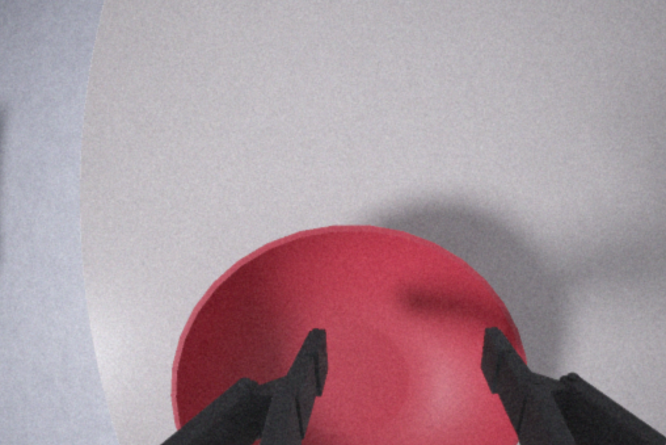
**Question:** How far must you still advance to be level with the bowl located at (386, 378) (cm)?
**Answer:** 4.9 centimetres

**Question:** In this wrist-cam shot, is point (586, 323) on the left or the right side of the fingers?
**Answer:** right

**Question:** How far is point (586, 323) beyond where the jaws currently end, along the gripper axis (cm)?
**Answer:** 8.1 centimetres

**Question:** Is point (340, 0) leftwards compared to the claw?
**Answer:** yes

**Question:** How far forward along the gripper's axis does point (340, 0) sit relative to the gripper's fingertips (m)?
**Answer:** 0.122 metres

